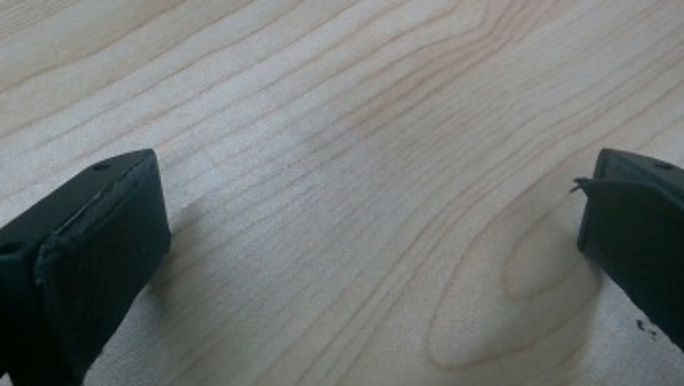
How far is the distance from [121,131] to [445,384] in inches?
3.70

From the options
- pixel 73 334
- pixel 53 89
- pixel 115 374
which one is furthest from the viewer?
pixel 53 89

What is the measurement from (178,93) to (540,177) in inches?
3.62

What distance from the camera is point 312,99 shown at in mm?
111

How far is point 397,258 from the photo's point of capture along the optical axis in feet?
0.317

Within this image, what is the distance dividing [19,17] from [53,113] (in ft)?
0.116

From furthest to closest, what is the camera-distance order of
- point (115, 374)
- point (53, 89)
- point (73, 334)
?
point (53, 89), point (115, 374), point (73, 334)

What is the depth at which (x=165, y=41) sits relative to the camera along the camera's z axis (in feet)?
0.382

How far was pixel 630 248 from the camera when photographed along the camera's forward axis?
76 mm

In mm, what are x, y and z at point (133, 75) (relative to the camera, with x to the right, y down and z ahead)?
(-54, -31, 113)

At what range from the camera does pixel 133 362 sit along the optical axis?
3.51 inches

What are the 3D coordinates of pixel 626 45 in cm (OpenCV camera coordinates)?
(7.8, -4.1, 11.7)

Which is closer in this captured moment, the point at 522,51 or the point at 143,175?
the point at 143,175

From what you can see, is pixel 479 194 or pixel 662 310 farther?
pixel 479 194

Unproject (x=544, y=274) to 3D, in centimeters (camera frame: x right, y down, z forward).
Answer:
(4.4, 1.8, 9.6)

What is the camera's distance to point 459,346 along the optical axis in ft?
0.296

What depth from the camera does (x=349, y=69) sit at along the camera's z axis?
114mm

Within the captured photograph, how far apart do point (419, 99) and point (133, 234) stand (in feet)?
0.239

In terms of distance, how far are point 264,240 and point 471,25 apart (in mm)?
81

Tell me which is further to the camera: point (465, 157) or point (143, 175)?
point (465, 157)

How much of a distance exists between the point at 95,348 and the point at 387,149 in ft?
0.233

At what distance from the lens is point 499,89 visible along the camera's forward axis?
0.367 ft

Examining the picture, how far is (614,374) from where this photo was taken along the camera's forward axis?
88 millimetres
